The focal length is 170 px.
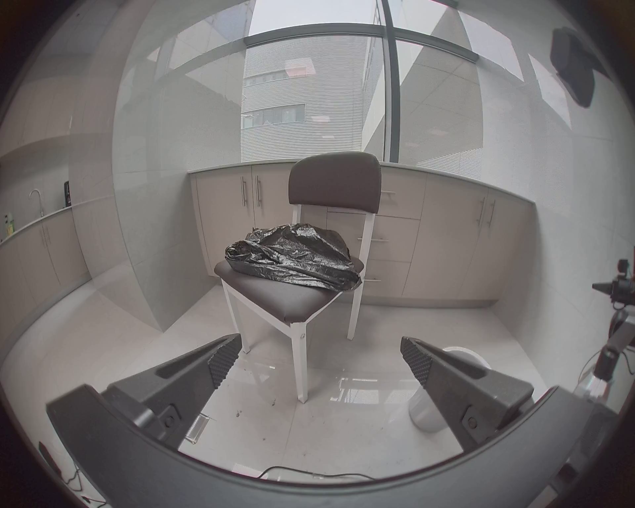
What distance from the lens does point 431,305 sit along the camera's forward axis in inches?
37.45

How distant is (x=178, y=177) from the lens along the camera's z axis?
71.6 cm

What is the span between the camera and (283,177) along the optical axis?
0.745 metres

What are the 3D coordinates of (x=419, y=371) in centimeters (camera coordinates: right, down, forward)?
(5.3, 6.1, 6.9)

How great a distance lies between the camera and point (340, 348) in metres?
0.726

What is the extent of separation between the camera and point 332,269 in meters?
0.446

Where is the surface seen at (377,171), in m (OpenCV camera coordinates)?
(0.188, -0.258, 0.492)

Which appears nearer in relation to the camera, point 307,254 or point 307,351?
point 307,254

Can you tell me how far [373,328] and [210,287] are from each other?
42.61 inches

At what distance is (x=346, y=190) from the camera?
563mm

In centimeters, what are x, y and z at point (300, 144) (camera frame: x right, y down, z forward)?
(-12.5, -81.1, 113.5)

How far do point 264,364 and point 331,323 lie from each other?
40.1cm

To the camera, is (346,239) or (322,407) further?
(346,239)

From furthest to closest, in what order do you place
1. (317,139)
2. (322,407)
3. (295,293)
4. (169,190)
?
(317,139), (169,190), (322,407), (295,293)

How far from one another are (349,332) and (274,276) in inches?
20.45

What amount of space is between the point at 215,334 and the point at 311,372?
518 mm

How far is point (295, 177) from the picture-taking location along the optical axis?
0.671m

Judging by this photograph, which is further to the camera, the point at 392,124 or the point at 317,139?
the point at 317,139

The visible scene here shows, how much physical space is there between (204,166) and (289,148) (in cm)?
61.9

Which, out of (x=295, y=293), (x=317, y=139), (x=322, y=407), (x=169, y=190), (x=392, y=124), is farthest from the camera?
(x=317, y=139)

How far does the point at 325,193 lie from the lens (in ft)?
2.001

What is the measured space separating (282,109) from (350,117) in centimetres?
51.1

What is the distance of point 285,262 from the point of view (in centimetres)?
47.6
